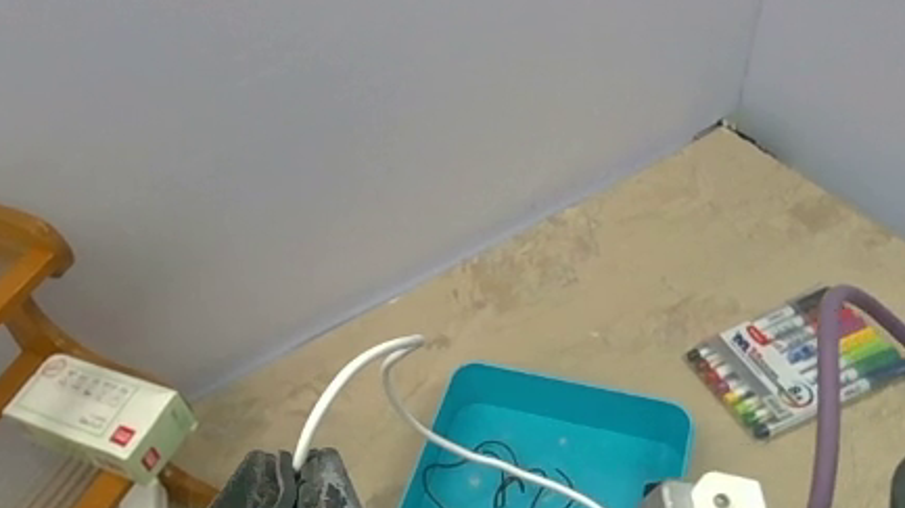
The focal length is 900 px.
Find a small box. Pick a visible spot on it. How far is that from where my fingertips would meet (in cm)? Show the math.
Where the fingertips would meet: pixel (298, 470), depth ≈ 14.8 cm
Small box: pixel (95, 412), depth ≈ 56.0 cm
Forward = object depth - fingertip depth = 56.0 - 14.8 = 41.2 cm
Right of the fingertips ≈ -14.8 cm
Down from the fingertips ≈ 3.4 cm
Distance = √(forward² + right² + down²) = √(41.2² + (-14.8)² + 3.4²) = 43.9 cm
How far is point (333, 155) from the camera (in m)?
0.72
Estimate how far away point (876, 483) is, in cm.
65.3
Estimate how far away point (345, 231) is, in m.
0.78
